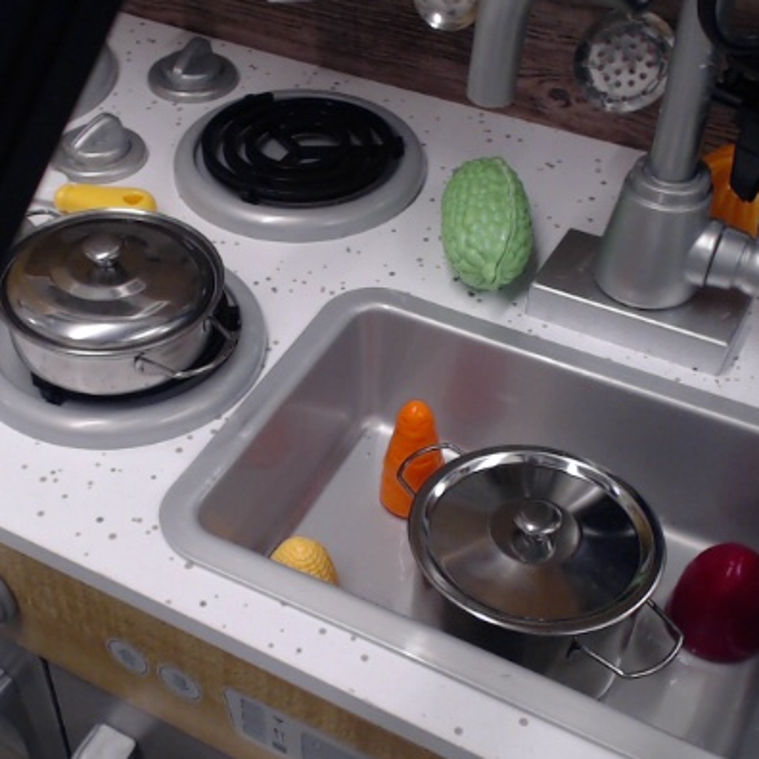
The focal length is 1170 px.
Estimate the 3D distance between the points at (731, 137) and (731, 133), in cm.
0.2
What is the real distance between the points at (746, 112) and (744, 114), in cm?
0.1
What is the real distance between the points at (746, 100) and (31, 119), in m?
0.371
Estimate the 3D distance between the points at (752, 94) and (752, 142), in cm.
1.9
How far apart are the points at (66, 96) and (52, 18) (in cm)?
1.1
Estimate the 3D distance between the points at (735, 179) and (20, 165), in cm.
39.7
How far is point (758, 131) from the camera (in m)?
0.454
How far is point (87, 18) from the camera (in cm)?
15.4
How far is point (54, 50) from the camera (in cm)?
15.4
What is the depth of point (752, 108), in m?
0.451
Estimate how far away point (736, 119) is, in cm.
45.5
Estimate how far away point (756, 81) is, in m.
0.451
